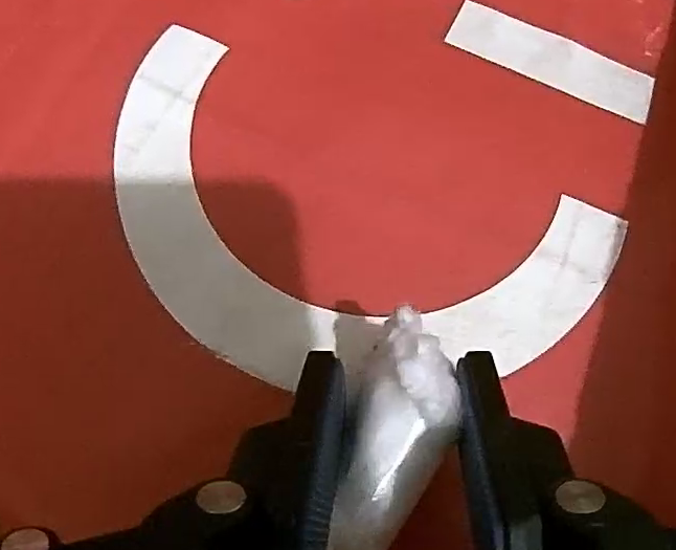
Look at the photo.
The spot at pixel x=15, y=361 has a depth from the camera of 0.136m.
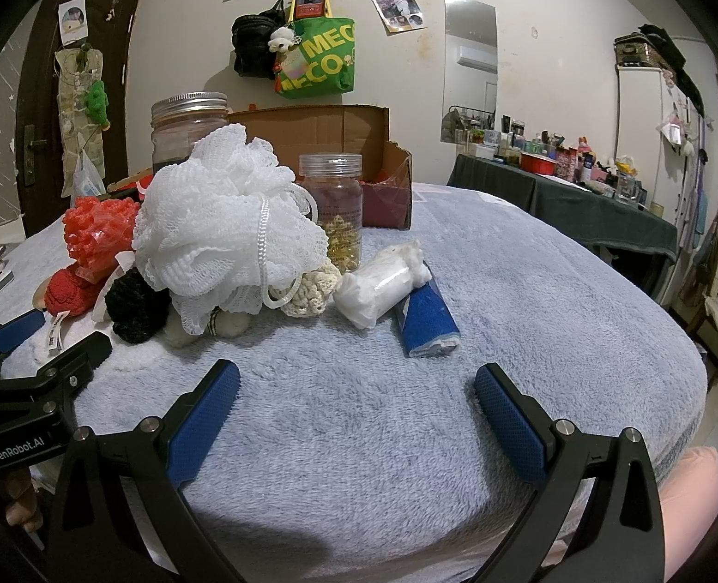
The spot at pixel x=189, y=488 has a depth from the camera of 0.062m.
